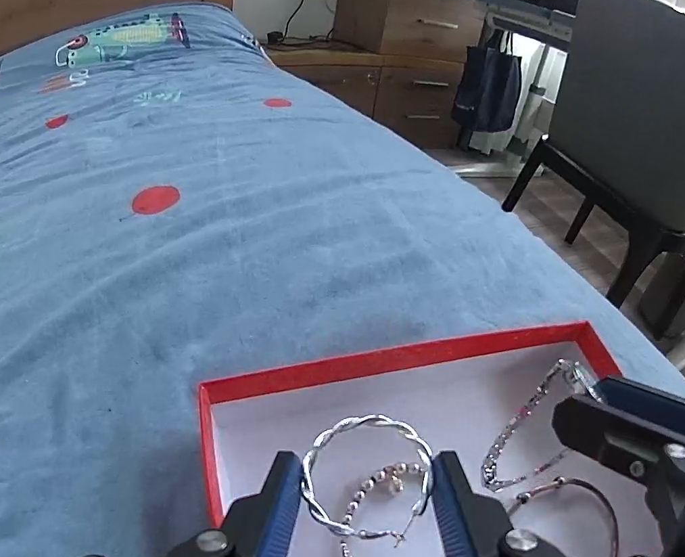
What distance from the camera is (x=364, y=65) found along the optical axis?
1.408 meters

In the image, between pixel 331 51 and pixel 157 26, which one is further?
pixel 331 51

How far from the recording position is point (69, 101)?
1.973ft

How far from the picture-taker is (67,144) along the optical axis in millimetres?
440

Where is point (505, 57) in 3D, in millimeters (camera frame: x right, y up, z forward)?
(572, 847, 1300)

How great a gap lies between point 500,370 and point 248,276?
0.530ft

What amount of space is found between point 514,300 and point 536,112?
5.299 ft

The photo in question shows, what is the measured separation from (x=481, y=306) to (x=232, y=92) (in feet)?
1.786

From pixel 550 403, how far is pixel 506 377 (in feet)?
0.101

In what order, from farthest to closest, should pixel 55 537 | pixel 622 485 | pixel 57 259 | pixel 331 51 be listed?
pixel 331 51 > pixel 57 259 > pixel 622 485 > pixel 55 537

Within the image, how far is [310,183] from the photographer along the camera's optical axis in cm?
36.2

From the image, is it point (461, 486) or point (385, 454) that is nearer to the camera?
point (461, 486)

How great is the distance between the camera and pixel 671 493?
0.067 m

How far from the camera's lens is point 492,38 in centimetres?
146.2

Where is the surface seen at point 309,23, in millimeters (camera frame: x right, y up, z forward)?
(-157, 1123, 1563)

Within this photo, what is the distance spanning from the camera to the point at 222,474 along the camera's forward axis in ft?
0.499

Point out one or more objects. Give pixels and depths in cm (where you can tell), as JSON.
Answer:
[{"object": "beaded chain", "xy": [369, 483]}, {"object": "grey chair", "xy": [651, 122], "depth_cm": 60.5}, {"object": "twisted silver bangle", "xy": [367, 426]}, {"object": "silver chain", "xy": [523, 433]}, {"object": "red-rimmed box", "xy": [374, 362], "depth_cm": 17.9}]

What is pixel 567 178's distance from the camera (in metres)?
0.835
